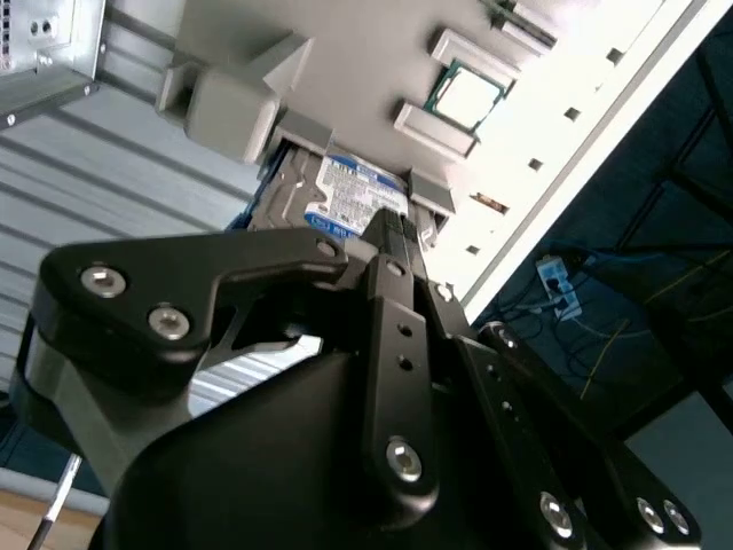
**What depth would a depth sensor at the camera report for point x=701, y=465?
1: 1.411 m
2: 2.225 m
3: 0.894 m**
1

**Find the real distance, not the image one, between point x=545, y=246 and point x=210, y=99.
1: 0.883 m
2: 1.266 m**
2

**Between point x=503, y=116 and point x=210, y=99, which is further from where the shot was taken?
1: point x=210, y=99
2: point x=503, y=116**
2

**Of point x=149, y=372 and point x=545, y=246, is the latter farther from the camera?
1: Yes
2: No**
1

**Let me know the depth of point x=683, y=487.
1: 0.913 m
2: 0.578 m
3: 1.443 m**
3

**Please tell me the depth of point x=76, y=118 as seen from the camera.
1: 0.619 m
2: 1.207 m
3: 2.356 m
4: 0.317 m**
4

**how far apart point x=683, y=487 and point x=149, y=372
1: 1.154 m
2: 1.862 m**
2

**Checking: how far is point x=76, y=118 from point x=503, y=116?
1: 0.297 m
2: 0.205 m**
1

